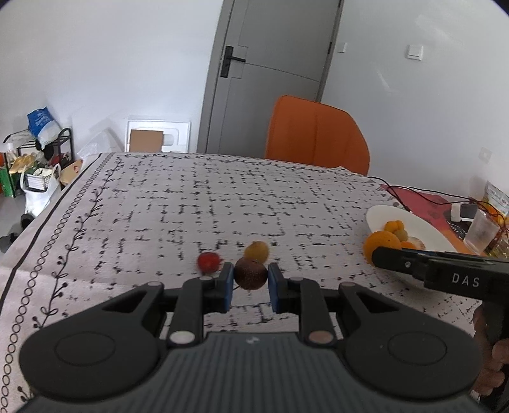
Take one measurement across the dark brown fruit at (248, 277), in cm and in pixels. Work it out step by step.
Real span ≈ 1.9 cm
Opposite edges: (246, 289), (253, 260)
Span in pixels = √((253 − 246)² + (289 − 260)²) = 30 px
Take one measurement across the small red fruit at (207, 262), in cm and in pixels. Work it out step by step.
Real span ≈ 2.3 cm
Opposite edges: (197, 263), (220, 261)
Span in pixels = √((220 − 197)² + (263 − 261)²) = 23 px
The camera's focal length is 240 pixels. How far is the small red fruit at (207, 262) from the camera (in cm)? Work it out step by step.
Depth = focal length × real span ÷ span in pixels = 240 × 2.3 ÷ 23 = 24.0 cm
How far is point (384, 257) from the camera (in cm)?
16.0
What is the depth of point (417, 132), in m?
0.879
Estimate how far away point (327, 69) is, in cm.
152.2
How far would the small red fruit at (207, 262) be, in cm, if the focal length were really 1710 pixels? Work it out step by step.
Depth = focal length × real span ÷ span in pixels = 1710 × 2.3 ÷ 23 = 171.0 cm
